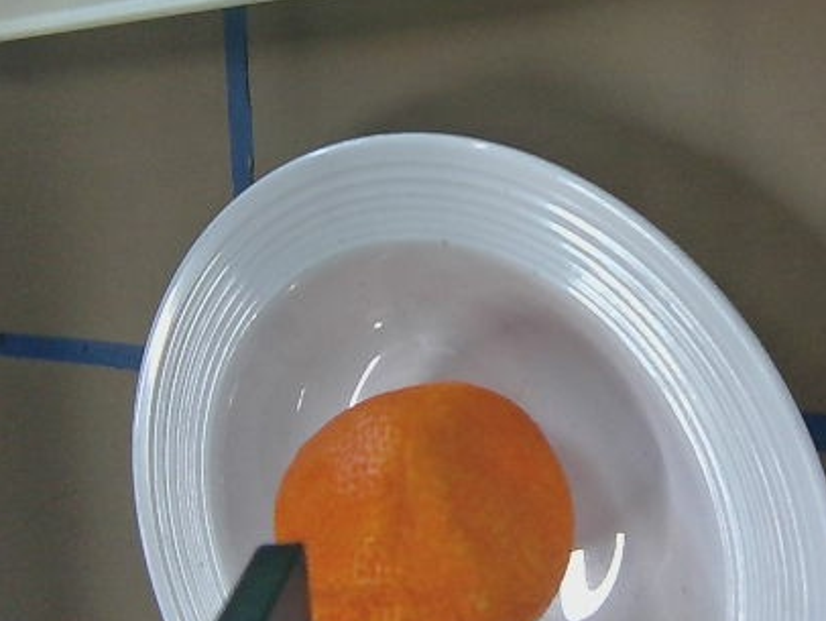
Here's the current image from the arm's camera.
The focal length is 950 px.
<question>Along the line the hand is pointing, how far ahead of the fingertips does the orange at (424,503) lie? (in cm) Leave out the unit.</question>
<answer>6.1</answer>
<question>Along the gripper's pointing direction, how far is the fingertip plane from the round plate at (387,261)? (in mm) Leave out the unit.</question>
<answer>109</answer>
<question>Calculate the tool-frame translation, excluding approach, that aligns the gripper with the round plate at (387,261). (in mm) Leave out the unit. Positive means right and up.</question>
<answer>-50, 34</answer>
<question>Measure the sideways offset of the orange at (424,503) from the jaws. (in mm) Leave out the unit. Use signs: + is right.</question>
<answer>-35</answer>
